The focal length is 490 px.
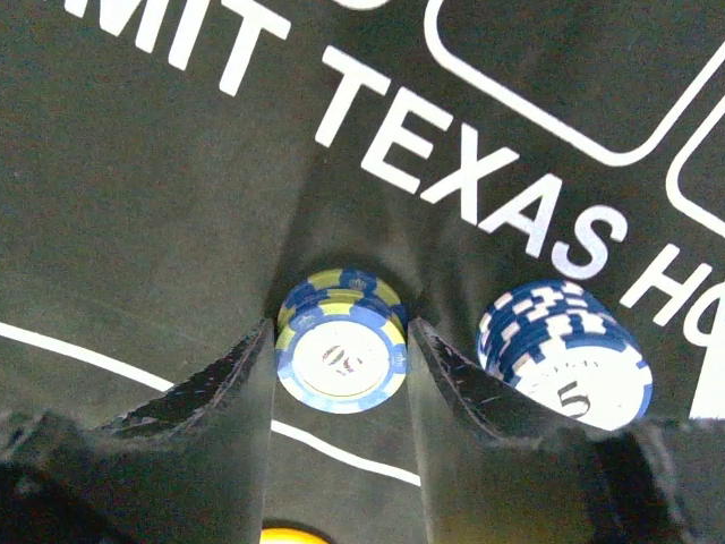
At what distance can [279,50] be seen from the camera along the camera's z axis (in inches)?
4.61

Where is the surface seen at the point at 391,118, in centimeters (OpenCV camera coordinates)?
(0.7, -3.9, 12.5)

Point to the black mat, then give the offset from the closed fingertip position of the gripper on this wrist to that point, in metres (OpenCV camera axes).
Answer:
(86, 170), offset (-0.068, -0.045, -0.022)

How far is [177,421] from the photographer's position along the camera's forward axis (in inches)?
2.99

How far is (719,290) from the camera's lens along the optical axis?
0.152 m

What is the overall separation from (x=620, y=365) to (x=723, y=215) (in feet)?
0.185

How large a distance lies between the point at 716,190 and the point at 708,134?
0.056 feet

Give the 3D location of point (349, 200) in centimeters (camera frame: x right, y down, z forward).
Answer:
(-0.4, -2.0, 13.4)

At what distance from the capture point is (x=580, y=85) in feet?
0.407

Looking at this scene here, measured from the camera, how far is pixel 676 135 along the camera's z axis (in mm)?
130

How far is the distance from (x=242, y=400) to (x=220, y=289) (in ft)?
0.170

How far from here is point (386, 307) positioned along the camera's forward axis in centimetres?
14.1

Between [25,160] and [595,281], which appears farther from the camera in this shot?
[595,281]

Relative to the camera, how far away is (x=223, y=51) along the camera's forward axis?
0.117 metres

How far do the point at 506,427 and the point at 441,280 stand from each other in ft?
0.252

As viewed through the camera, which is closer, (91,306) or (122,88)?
(122,88)

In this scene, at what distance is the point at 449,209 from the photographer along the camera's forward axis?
137 mm
